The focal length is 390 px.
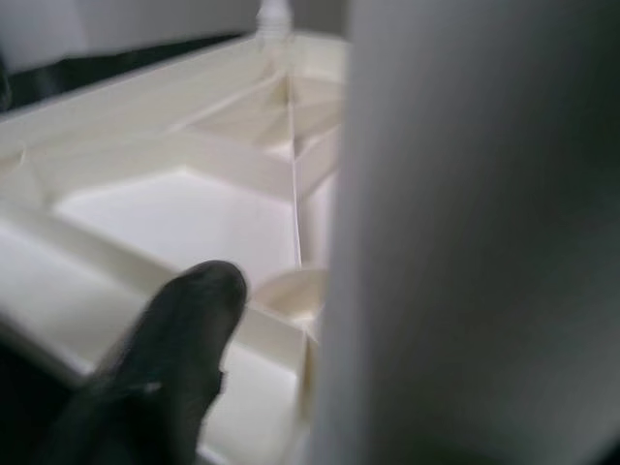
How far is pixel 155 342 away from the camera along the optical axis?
0.215ft

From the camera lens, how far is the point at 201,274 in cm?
8.9

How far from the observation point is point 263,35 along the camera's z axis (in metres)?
0.43

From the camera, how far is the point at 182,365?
0.07 meters

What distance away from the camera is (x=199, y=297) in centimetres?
7.7

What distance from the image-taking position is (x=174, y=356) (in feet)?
0.21
